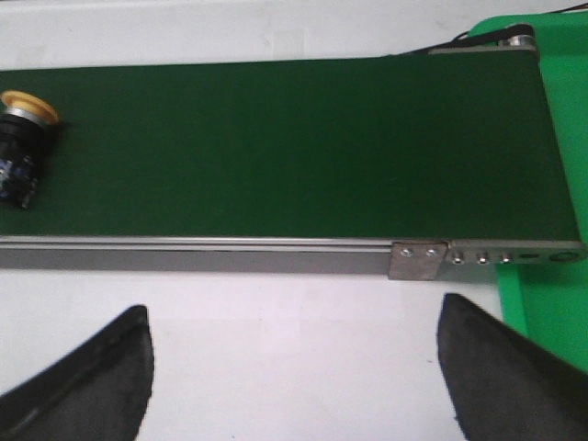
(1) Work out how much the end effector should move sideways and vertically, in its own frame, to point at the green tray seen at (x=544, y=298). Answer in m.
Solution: 0.174m right; 0.097m down
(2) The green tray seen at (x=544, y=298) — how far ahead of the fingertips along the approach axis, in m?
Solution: 0.174m
